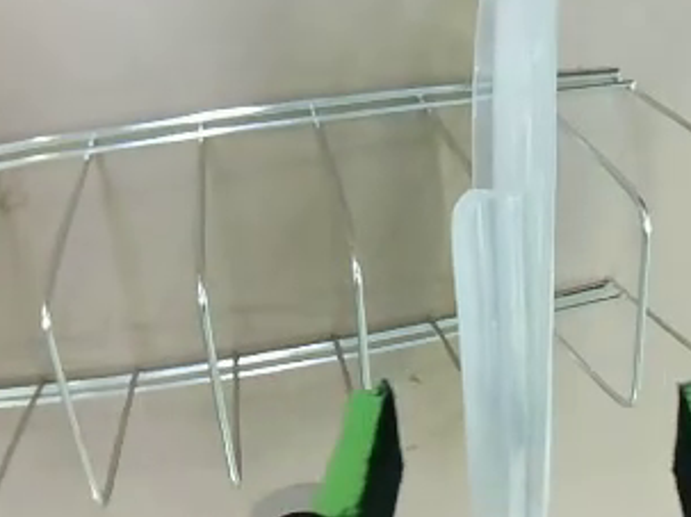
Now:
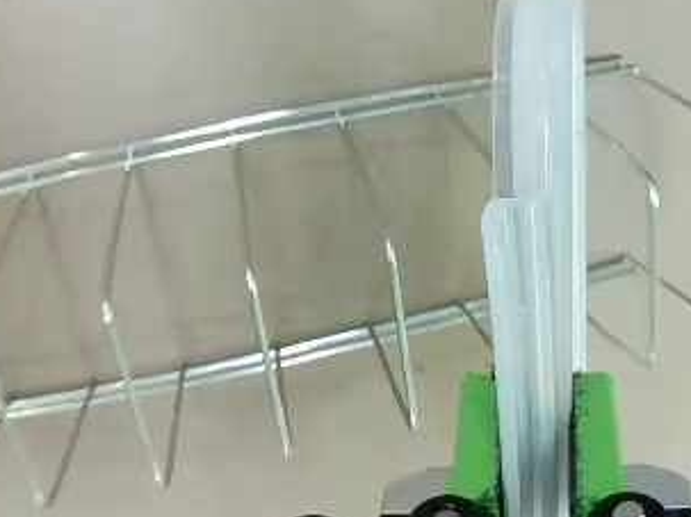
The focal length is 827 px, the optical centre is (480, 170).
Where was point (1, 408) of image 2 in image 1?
out of view
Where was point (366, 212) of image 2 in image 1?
[336, 216]
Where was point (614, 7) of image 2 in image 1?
[612, 4]
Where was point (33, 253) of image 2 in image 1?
out of view
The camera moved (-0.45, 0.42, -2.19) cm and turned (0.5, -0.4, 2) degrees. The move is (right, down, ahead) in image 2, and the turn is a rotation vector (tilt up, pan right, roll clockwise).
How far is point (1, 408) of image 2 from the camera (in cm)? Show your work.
Same point in image 1: out of view, so can't triangulate
Depth by eye ≈ 28.0 cm
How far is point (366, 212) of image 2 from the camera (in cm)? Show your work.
Same point in image 1: (336, 216)
Lens distortion: small
With the camera's turn undone = (336, 216) rotated by (-0.5, 0.4, -2) degrees = (344, 228)
Shift in x = 344 - 366 = -22 px
Pixels from centre = 344 - 480 = -136 px
Depth = (focal length * move right - pixels from centre * move ahead) / shift = (827 * (-0.45) - (-136) * (-2.19)) / (-22) = (-372.15 - 297.84) / (-22) = -669.99 / (-22) = 30.5 cm
